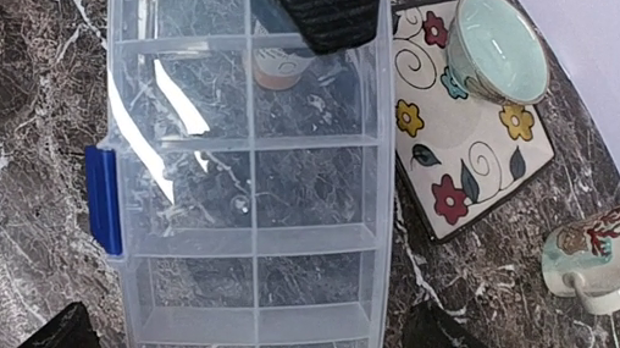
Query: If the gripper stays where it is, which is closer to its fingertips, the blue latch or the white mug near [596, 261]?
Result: The blue latch
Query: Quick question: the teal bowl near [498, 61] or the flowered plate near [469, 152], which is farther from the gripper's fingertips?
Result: The teal bowl
